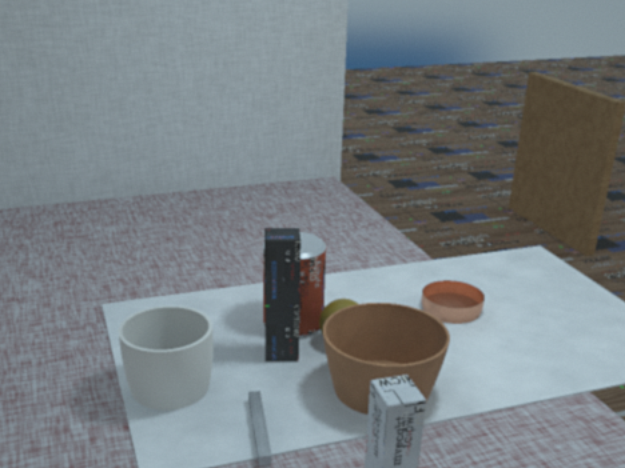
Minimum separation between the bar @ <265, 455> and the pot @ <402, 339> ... 0.075 m
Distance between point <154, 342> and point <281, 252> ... 0.172 m
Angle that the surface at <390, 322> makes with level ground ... 80 deg
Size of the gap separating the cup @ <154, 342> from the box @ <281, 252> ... 0.064 m
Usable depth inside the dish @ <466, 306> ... 0.017 m
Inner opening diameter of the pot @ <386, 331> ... 0.125 m
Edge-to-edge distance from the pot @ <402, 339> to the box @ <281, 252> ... 0.038 m
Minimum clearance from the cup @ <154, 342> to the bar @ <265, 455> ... 0.044 m
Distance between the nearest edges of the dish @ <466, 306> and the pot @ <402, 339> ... 0.112 m
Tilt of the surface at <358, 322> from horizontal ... 80 deg
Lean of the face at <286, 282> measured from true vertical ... 0 deg
